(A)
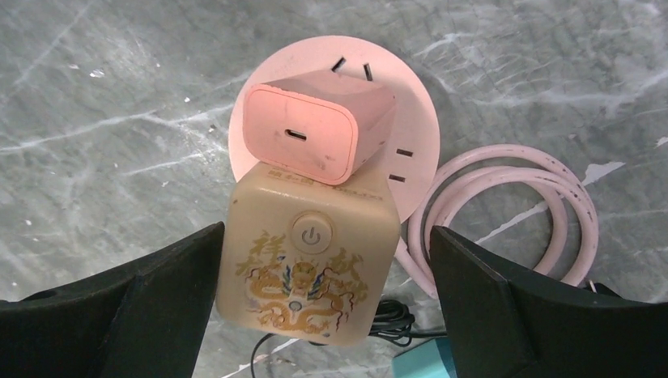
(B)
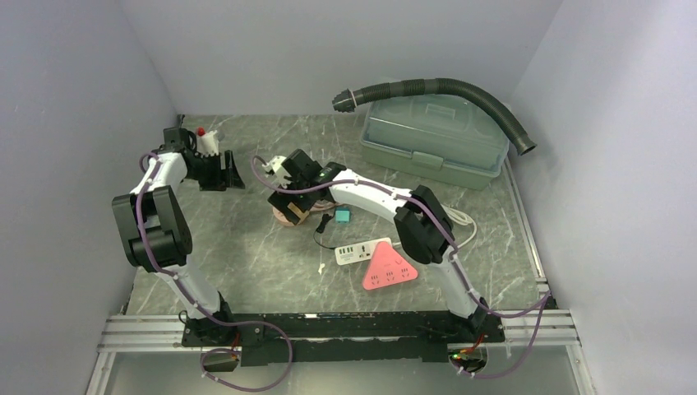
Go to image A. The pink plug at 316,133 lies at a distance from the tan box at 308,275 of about 5 cm.
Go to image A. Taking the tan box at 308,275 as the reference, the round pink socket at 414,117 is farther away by 5 cm.
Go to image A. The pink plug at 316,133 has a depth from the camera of 11 cm.
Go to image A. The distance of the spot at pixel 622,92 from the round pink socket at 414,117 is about 12 cm.
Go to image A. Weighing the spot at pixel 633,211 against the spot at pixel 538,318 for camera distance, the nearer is the spot at pixel 538,318.
